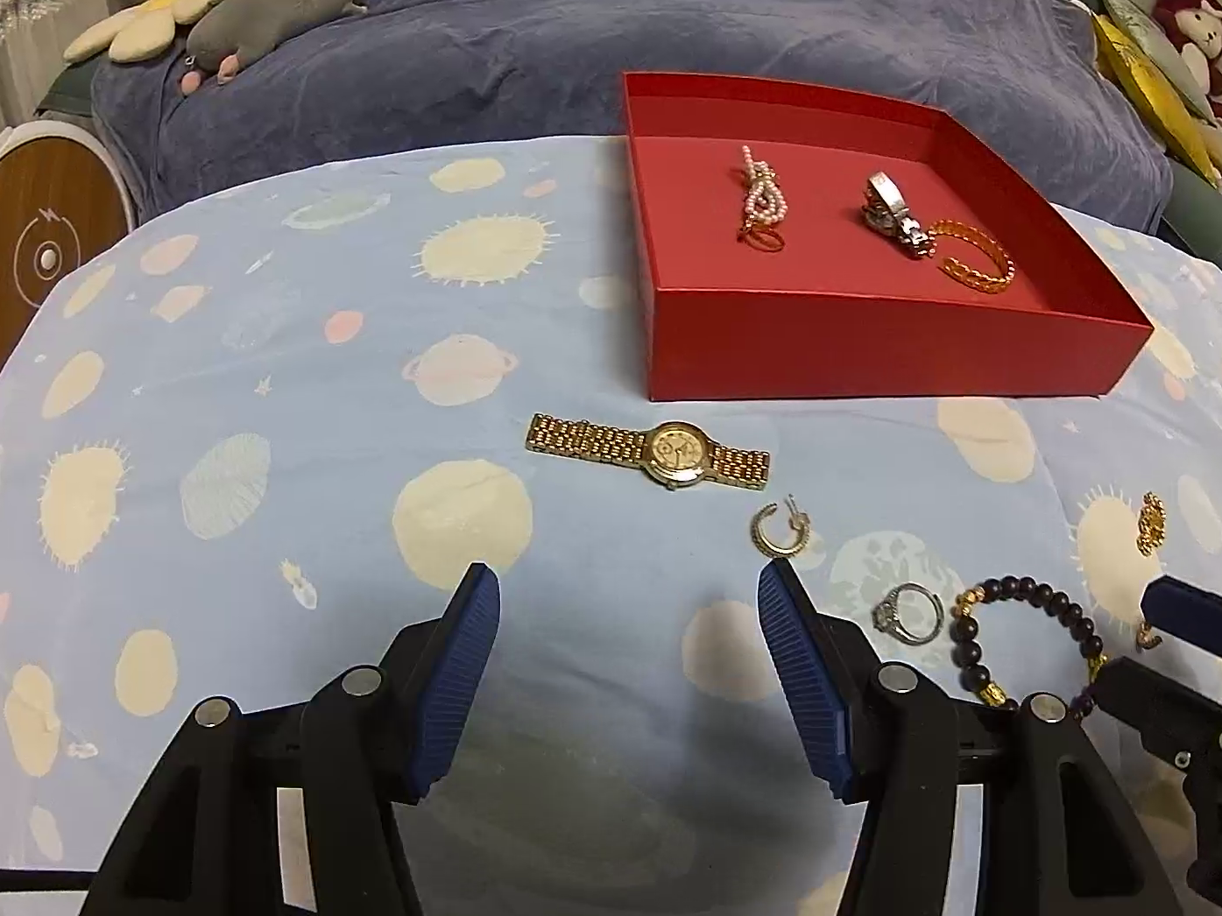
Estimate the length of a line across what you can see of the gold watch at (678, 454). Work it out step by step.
True size ≈ 7.9 cm
Endpoints: (534, 416), (767, 479)
Apparent size = sqrt((767 - 534)^2 + (479 - 416)^2) = 241 px
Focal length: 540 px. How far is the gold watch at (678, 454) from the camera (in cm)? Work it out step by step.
Distance from the camera = focal length * true size / apparent size = 540 * 7.9 / 241 = 17.7 cm
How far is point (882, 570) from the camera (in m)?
0.152
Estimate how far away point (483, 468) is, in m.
0.171
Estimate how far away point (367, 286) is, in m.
0.228
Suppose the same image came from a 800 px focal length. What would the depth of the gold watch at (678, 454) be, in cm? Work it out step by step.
Distance from the camera = focal length * true size / apparent size = 800 * 7.9 / 241 = 26.2 cm
